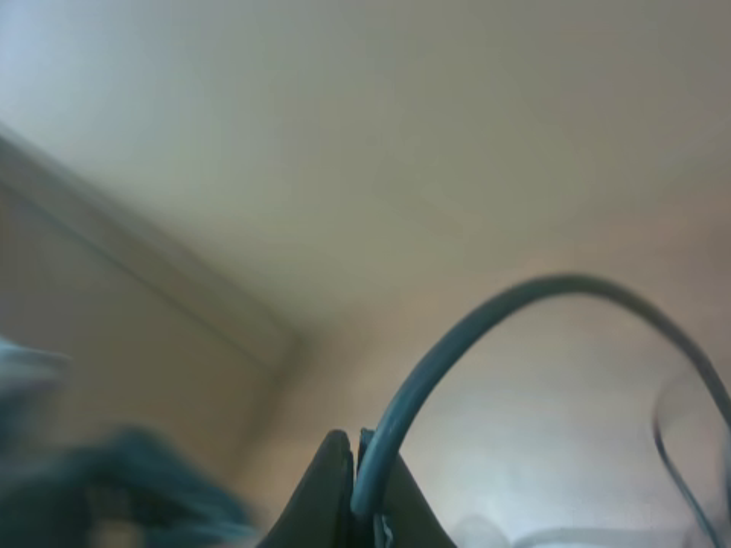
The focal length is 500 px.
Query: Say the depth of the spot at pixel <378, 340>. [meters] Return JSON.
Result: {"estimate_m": 0.857}
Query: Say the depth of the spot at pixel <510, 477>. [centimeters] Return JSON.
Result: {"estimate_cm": 50.0}
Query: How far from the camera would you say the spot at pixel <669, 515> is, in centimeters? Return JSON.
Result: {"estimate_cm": 37.7}
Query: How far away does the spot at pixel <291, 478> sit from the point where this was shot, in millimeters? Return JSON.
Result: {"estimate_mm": 802}
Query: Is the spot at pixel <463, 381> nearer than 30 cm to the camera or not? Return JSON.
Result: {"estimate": false}
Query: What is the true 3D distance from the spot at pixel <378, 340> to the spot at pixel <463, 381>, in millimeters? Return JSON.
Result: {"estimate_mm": 244}
